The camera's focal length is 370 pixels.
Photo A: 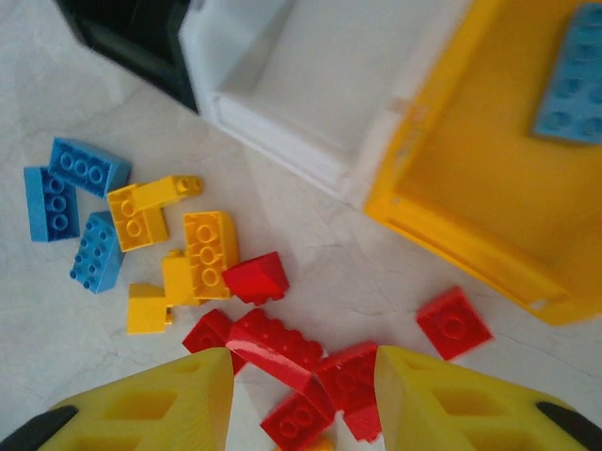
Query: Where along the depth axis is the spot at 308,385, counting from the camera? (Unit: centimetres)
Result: 24.9
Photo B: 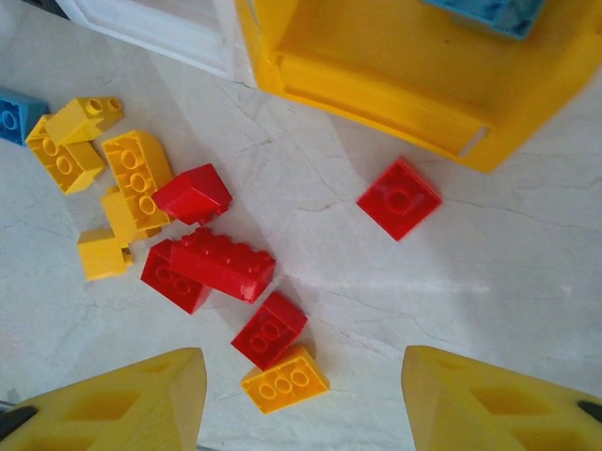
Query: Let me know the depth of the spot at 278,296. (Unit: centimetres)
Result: 25.5
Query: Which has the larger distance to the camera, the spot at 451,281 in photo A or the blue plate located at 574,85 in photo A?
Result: spot at 451,281 in photo A
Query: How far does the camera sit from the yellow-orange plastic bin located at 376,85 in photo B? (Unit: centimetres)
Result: 15.8
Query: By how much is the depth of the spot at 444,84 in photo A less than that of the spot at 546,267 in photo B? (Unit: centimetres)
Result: 4.8
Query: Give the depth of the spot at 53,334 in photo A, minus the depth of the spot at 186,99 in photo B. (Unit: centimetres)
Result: 12.6
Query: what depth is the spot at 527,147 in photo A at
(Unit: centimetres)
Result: 21.0
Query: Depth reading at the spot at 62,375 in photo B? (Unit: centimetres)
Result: 39.6
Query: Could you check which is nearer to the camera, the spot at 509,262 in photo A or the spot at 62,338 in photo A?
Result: spot at 509,262 in photo A
